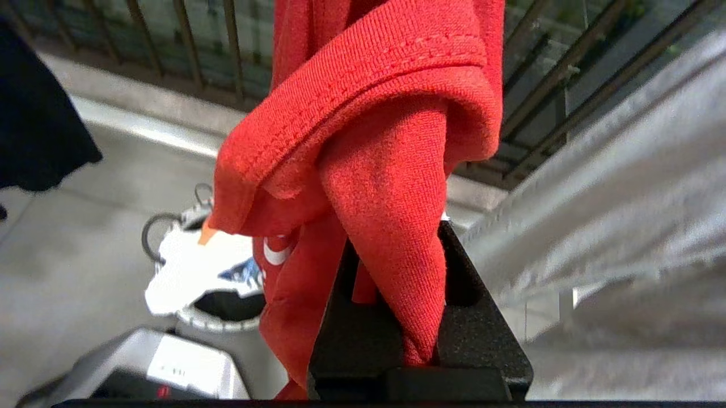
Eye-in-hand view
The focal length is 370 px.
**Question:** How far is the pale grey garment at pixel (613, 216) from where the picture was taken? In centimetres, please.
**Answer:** 46.6 cm.

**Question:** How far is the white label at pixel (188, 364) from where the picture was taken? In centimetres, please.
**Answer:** 85.7 cm.

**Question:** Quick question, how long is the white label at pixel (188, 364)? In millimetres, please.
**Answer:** 165 mm.

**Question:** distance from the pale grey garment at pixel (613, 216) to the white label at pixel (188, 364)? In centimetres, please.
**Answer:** 91.4 cm.

